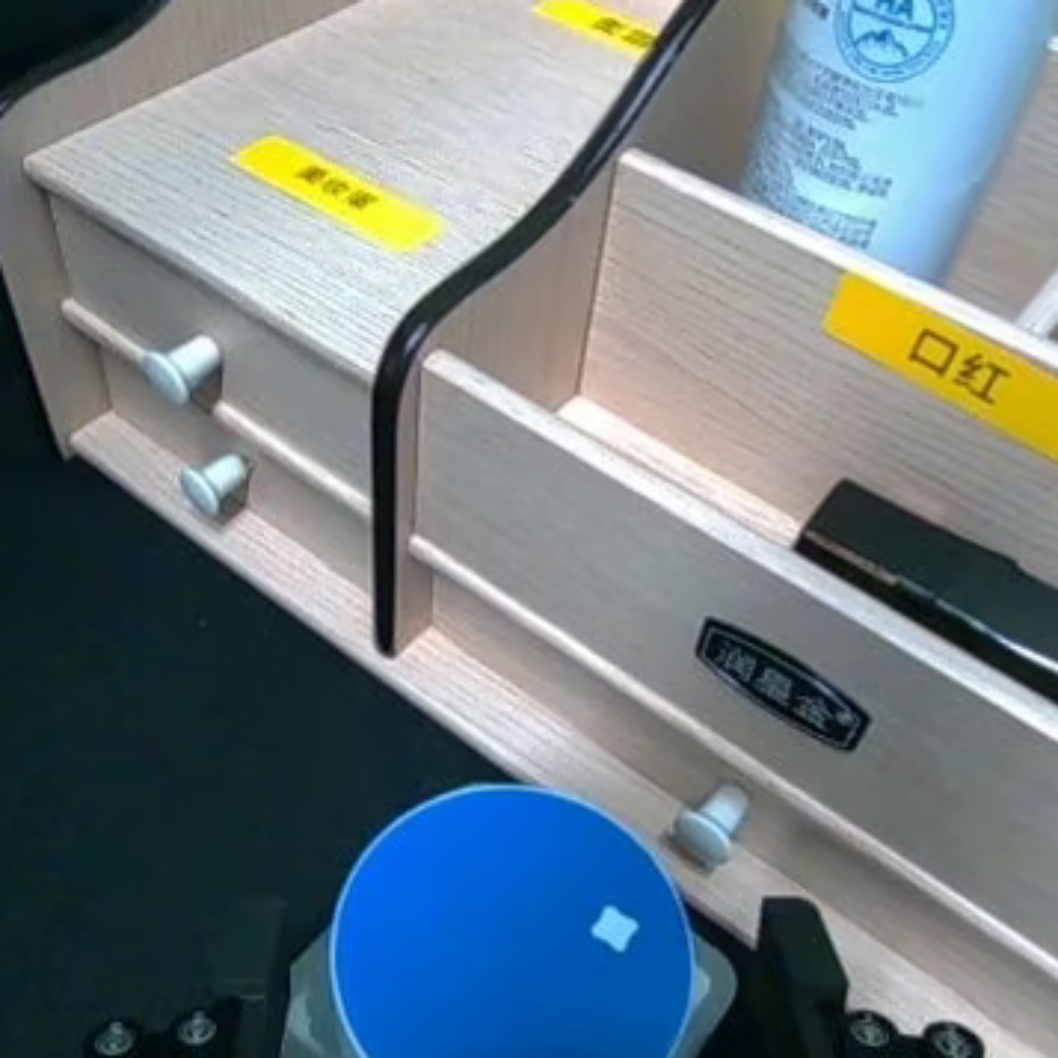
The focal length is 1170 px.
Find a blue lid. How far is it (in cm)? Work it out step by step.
Location: (514, 952)
Edge pixels: (333, 961), (691, 961)
Span in pixels = 691 - 333 = 358 px
True span ~ 5.2 cm
Distance = focal length * true span / span in pixels = 1170 * 5.2 / 358 = 17.0 cm
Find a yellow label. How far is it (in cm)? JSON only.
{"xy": [896, 330], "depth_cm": 20.0}
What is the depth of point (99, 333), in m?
0.269
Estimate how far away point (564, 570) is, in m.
0.207
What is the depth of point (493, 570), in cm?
22.2
